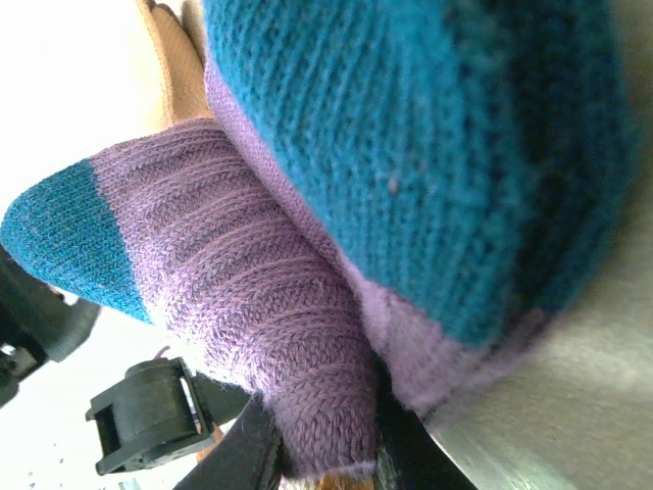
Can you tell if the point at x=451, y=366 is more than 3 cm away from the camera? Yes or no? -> yes
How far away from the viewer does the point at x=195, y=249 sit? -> 8.1 cm
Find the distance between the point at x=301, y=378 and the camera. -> 6.8 cm
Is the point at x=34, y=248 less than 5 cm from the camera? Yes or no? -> no
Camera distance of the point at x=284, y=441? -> 6.5 cm
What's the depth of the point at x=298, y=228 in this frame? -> 8.4 cm
